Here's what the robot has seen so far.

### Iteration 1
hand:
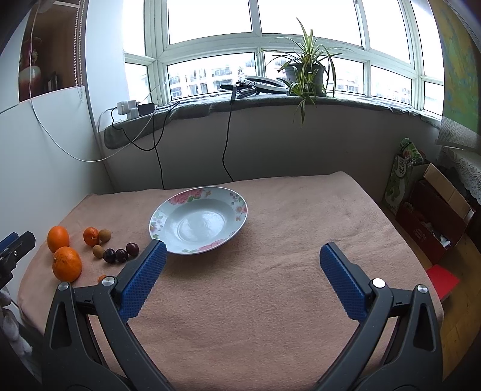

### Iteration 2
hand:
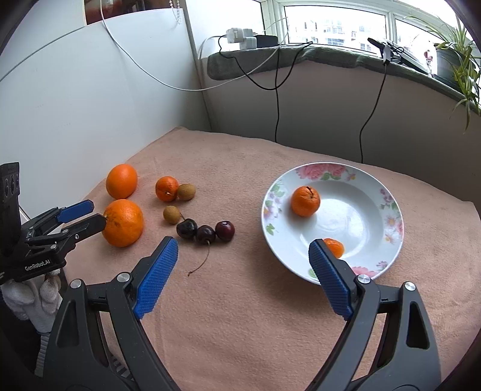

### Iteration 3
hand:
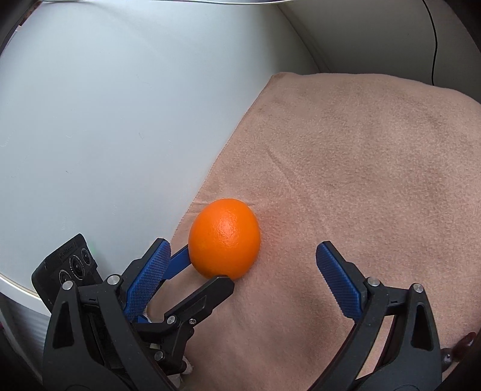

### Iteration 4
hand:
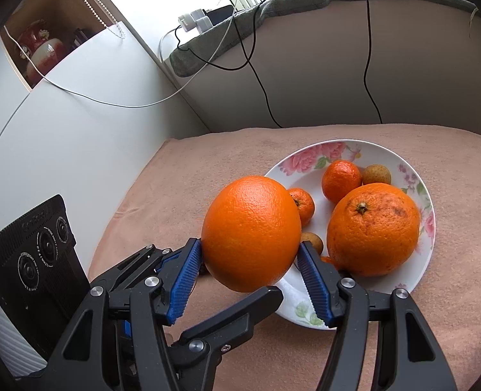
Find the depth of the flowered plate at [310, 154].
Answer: 20.0cm
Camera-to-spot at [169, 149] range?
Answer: 46.5cm
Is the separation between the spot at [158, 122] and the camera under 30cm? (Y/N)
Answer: N
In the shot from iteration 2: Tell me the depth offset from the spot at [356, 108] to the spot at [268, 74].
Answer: 6.4cm
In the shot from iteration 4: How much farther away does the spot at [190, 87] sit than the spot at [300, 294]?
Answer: 34.1cm
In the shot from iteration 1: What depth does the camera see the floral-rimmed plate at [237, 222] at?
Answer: 29.6cm
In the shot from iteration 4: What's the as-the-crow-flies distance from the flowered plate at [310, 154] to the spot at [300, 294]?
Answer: 14.2cm
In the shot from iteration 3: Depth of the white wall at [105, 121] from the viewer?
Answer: 14.5cm
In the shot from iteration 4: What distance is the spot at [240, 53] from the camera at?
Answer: 33.3cm
